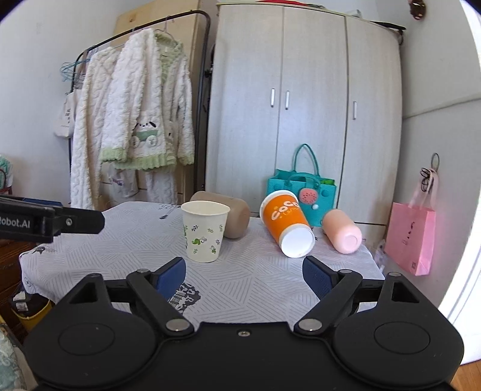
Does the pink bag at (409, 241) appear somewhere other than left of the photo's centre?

yes

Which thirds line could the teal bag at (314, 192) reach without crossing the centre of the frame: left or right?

right

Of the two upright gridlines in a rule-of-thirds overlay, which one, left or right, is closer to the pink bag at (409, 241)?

right

